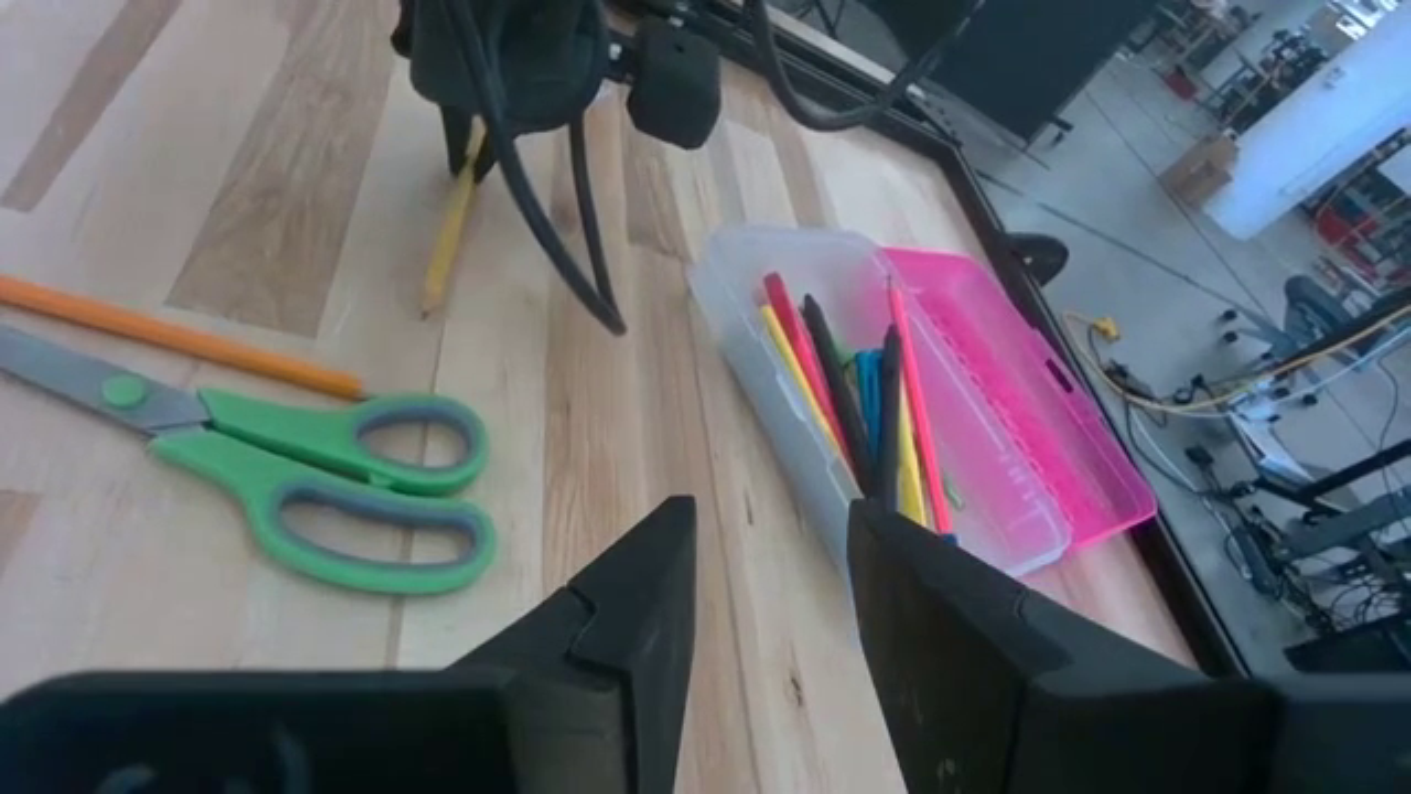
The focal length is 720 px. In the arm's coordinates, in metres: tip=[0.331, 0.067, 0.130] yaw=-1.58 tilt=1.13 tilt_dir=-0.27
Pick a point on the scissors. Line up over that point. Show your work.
Scissors: pixel (281, 453)
Spot straight below the gripper: (487, 754)
Offset right in the image ≈ -0.084 m
Offset up in the image ≈ 0.078 m
Image right, in the arm's axes = (cos(yaw), sin(yaw)) = (cos(-1.58), sin(-1.58)) = (-0.009, -1.000)
Image up, in the arm's axes = (-sin(yaw), cos(yaw)) = (1.000, -0.009)
Move = offset right × image right + offset up × image up = -0.084 × (-0.009, -1.000) + 0.078 × (1.000, -0.009) = (0.079, 0.083) m
Target = tip + move = (0.331, 0.067) + (0.079, 0.083) = (0.410, 0.150) m
Length of the move = √(0.079² + 0.083²) = 0.115 m
Lined up to begin with (within 0.02 m)? 0.115 ≥ 0.02, so no
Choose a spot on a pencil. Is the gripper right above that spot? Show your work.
Pencil: pixel (894, 294)
Spot straight below the gripper: (487, 754)
Offset right in the image ≈ 0.177 m
Offset up in the image ≈ 0.265 m
Image right, in the arm's axes = (cos(yaw), sin(yaw)) = (cos(-1.58), sin(-1.58)) = (-0.009, -1.000)
Image up, in the arm's axes = (-sin(yaw), cos(yaw)) = (1.000, -0.009)
Move = offset right × image right + offset up × image up = 0.177 × (-0.009, -1.000) + 0.265 × (1.000, -0.009) = (0.263, -0.179) m
Target = tip + move = (0.331, 0.067) + (0.263, -0.179) = (0.594, -0.112) m
Length of the move = √(0.263² + (-0.179)²) = 0.318 m
Lined up (within 0.02 m)? 0.318 ≥ 0.02, so no
